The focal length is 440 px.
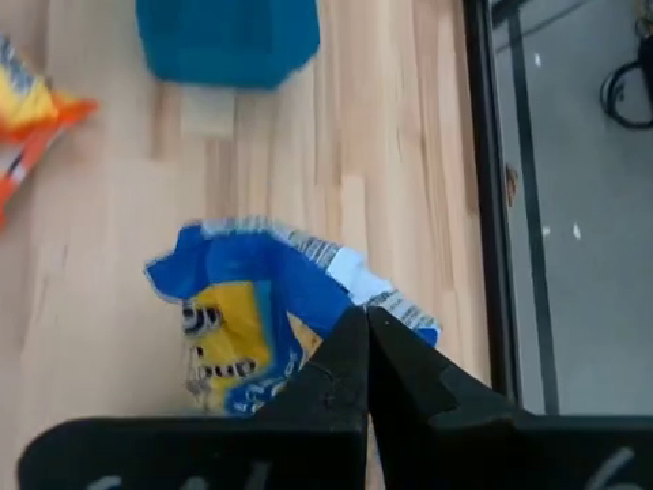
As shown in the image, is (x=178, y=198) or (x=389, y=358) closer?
(x=389, y=358)

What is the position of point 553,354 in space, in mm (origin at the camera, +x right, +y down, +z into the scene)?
(802, 387, 1539)

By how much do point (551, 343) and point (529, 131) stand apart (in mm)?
785

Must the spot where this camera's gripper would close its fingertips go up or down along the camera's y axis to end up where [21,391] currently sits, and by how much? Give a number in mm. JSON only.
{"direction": "down", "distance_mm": 77}

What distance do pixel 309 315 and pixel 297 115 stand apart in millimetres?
291

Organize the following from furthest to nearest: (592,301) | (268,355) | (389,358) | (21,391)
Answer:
(592,301) > (21,391) > (268,355) > (389,358)

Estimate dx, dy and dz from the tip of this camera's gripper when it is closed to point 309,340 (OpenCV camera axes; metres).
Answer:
(-0.016, 0.010, 0.024)

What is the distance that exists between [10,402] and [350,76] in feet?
1.22

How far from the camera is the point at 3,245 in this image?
0.29 metres

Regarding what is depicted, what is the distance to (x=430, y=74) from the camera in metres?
0.46

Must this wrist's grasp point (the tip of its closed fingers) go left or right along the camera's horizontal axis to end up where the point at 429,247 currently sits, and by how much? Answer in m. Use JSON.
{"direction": "right", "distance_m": 0.089}

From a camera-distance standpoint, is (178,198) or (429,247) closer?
(178,198)

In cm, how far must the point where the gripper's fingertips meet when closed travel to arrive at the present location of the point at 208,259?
6.7

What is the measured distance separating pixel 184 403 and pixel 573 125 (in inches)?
74.49

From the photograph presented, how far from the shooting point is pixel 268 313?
5.68 inches

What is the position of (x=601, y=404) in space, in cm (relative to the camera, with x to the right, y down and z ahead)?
(101.7, 59.0, 159.9)

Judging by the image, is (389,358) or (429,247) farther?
(429,247)

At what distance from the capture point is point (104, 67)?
1.081ft

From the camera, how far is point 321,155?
1.287 feet

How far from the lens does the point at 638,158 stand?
188.9cm

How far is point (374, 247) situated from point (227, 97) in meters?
0.18

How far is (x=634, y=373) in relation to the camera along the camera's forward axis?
66.40 inches

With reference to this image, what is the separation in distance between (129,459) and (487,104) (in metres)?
0.50

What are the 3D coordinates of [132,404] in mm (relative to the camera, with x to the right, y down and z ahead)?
(-139, 115, 313)

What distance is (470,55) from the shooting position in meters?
0.48

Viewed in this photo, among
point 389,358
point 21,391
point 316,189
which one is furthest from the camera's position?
point 316,189

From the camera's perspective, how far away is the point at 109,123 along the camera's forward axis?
0.33m
